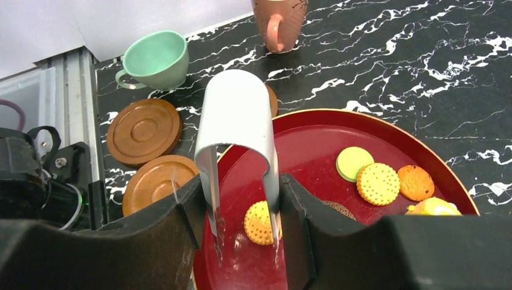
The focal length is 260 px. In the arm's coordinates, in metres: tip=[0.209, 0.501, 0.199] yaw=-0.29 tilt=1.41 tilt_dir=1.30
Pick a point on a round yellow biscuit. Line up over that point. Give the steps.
Round yellow biscuit: pixel (377, 176)
Going straight down, the gripper lands at: (242, 178)
Error right in the picture ≈ 0.130 m
Error up in the picture ≈ 0.060 m
Picture right, in the arm's axes = (cos(yaw), sin(yaw)) = (cos(-0.29), sin(-0.29)) = (0.958, -0.286)
Picture up, in the arm's axes = (-sin(yaw), cos(yaw)) = (0.286, 0.958)
Move = error right × picture right + error up × picture up = 0.130 × (0.958, -0.286) + 0.060 × (0.286, 0.958) = (0.142, 0.020) m
Target = tip + move = (0.209, 0.501) + (0.142, 0.020) = (0.351, 0.521) m
Length of the move = √(0.142² + 0.020²) = 0.143 m
Lined up before the move (within 0.02 m)? 0.143 ≥ 0.02, so no
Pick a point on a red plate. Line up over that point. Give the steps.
Red plate: pixel (313, 132)
Going straight down, the gripper lands at: (242, 178)
Error right in the picture ≈ 0.069 m
Error up in the picture ≈ 0.133 m
Picture right, in the arm's axes = (cos(yaw), sin(yaw)) = (cos(-0.29), sin(-0.29)) = (0.958, -0.286)
Picture up, in the arm's axes = (-sin(yaw), cos(yaw)) = (0.286, 0.958)
Move = error right × picture right + error up × picture up = 0.069 × (0.958, -0.286) + 0.133 × (0.286, 0.958) = (0.104, 0.108) m
Target = tip + move = (0.209, 0.501) + (0.104, 0.108) = (0.313, 0.609) m
Length of the move = √(0.104² + 0.108²) = 0.150 m
Lined up before the move (within 0.02 m)? 0.150 ≥ 0.02, so no
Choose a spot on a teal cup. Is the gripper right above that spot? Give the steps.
Teal cup: pixel (155, 58)
Going straight down, the gripper lands at: (242, 178)
Error right in the picture ≈ -0.162 m
Error up in the picture ≈ 0.271 m
Picture right, in the arm's axes = (cos(yaw), sin(yaw)) = (cos(-0.29), sin(-0.29)) = (0.958, -0.286)
Picture up, in the arm's axes = (-sin(yaw), cos(yaw)) = (0.286, 0.958)
Move = error right × picture right + error up × picture up = -0.162 × (0.958, -0.286) + 0.271 × (0.286, 0.958) = (-0.078, 0.306) m
Target = tip + move = (0.209, 0.501) + (-0.078, 0.306) = (0.131, 0.807) m
Length of the move = √((-0.078)² + 0.306²) = 0.316 m
Lined up (within 0.02 m)? 0.316 ≥ 0.02, so no
